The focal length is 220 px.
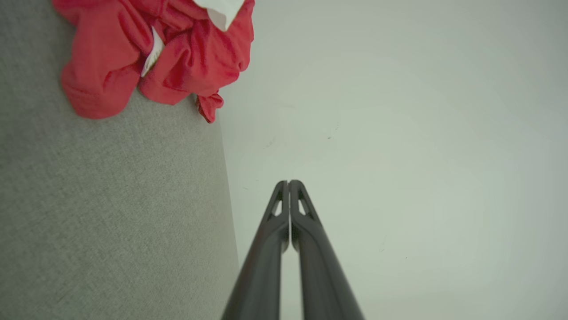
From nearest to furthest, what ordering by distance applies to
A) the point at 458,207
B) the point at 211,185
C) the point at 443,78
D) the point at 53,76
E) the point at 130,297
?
the point at 53,76
the point at 130,297
the point at 211,185
the point at 443,78
the point at 458,207

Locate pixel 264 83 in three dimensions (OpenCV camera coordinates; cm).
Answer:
(-4.2, -17.1, 53.7)

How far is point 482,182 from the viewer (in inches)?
22.69

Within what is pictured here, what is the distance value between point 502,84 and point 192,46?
657 mm

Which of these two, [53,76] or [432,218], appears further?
[432,218]

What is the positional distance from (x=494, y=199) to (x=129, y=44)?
85.7 cm

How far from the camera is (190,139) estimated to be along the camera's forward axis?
24.9 centimetres

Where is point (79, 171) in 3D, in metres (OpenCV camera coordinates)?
(-0.114, 0.010, 0.121)

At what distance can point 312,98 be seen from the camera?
21.32 inches

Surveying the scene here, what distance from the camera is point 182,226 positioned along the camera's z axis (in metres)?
0.233

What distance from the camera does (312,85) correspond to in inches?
20.87

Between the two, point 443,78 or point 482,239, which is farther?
point 482,239

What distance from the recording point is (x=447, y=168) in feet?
1.873

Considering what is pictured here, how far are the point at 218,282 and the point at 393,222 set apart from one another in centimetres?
53.3

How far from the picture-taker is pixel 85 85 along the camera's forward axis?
0.108 metres

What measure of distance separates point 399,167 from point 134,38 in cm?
62.1

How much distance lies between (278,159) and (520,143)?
628mm

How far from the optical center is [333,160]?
60.1 centimetres

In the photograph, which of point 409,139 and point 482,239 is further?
point 482,239

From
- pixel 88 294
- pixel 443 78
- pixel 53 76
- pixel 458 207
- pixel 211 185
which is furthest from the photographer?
pixel 458 207

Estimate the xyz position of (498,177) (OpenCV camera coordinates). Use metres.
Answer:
(0.589, 0.064, 0.566)

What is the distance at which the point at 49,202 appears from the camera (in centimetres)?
10.5

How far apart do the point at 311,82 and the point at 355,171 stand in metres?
0.270
